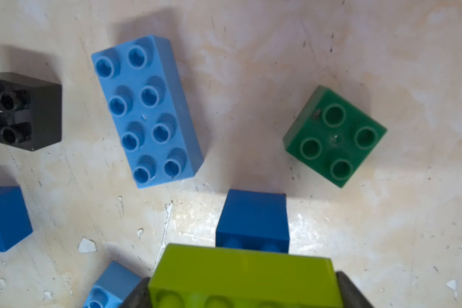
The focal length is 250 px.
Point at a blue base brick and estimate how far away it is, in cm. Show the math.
Position in the image: (252, 217)
Endpoints: (219, 217), (288, 224)
Size in the image = sqrt((288 - 219)^2 + (224 - 217)^2) = 69 px
True size: about 3.2 cm
Depth = focal length * true size / size in the image = 250 * 3.2 / 69 = 11.6 cm
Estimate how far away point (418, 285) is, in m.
0.147
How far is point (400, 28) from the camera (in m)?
0.115
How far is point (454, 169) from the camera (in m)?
0.128
